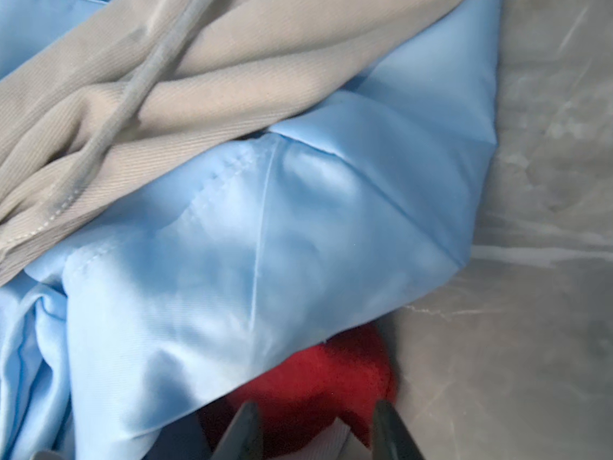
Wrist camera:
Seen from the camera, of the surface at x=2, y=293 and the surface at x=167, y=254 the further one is the surface at x=2, y=293.
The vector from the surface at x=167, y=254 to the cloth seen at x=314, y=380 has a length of 0.061 meters.
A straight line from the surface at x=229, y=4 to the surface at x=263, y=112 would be 0.044 meters long.
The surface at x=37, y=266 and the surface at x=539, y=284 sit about 0.166 meters from each other.
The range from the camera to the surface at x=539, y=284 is 0.110 meters.
